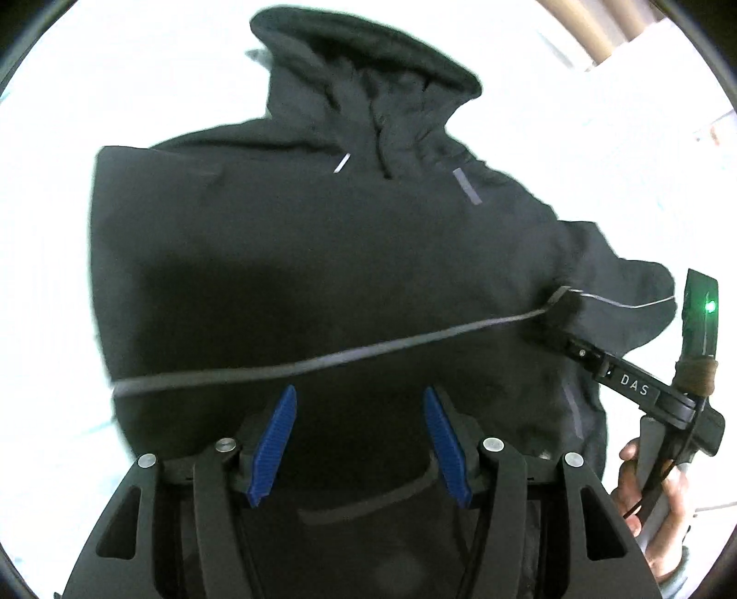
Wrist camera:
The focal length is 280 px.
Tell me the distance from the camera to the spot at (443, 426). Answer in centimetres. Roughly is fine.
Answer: 9 cm
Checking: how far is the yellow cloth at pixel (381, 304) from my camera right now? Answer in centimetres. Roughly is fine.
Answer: No yellow cloth in view
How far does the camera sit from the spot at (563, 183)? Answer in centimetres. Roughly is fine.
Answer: 41 cm
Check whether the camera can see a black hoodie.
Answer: Yes
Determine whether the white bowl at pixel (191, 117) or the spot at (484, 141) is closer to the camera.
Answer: Can't see any white bowl
